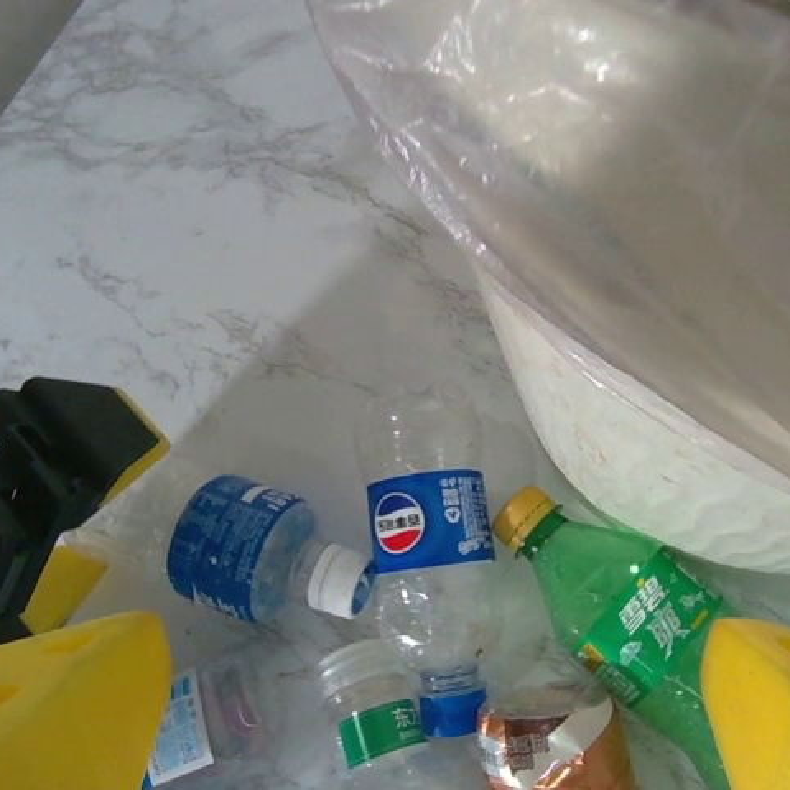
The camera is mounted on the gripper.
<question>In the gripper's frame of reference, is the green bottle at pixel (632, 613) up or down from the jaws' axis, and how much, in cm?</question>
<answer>For the arm to point straight at the green bottle at pixel (632, 613), its up/down shift in the tool frame is 11.1 cm down.</answer>
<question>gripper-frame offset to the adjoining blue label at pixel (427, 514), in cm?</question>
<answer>In the gripper's frame, the offset from the fingertips to the adjoining blue label at pixel (427, 514) is 0.5 cm left, 9.2 cm down and 16.8 cm forward.</answer>
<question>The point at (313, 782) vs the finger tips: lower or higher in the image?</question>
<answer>The point at (313, 782) is lower in the image.</answer>
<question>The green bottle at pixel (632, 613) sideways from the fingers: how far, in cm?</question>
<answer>For the green bottle at pixel (632, 613): 7.7 cm right.</answer>
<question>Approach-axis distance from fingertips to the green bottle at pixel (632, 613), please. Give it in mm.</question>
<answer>That'd be 128 mm.</answer>
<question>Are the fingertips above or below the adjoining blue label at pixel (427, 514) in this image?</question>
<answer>The fingertips appear below the adjoining blue label at pixel (427, 514) in the image.</answer>
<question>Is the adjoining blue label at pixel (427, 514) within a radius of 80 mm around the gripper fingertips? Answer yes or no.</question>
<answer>no</answer>
